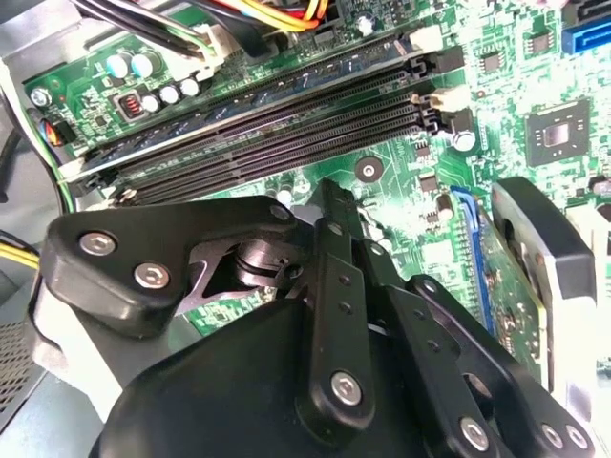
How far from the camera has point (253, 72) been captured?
0.14m

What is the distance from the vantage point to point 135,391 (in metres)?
0.06

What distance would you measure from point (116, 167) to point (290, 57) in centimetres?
9.0

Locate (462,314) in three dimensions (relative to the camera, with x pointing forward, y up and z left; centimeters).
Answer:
(11.1, -2.6, -4.7)

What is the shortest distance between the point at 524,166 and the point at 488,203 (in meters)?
0.02

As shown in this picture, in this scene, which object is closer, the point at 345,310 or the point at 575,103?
the point at 345,310

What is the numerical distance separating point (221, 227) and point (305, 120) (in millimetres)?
73

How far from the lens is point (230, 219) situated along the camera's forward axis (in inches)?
3.94

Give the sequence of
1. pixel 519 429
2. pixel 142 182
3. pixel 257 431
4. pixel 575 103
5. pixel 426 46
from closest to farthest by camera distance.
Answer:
pixel 257 431, pixel 519 429, pixel 426 46, pixel 575 103, pixel 142 182

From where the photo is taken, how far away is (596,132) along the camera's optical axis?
0.462 feet

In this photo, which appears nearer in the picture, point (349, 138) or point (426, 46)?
point (426, 46)

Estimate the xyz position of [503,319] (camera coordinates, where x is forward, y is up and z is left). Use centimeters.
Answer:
(14.8, -3.7, -7.9)

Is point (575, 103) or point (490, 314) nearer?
point (575, 103)

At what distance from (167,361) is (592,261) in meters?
0.10

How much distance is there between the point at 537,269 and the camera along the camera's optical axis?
10.6 cm

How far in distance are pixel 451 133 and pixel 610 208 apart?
86mm

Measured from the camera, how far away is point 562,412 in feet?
0.28

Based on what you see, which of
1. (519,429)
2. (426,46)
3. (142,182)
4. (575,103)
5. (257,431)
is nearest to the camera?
(257,431)

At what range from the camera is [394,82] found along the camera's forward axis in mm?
138

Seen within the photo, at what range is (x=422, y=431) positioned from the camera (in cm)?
6.8

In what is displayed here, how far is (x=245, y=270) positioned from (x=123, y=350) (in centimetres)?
4.6

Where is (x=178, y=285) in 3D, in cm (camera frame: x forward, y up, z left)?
(7.4, -1.2, 2.5)

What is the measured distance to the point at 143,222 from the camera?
83mm
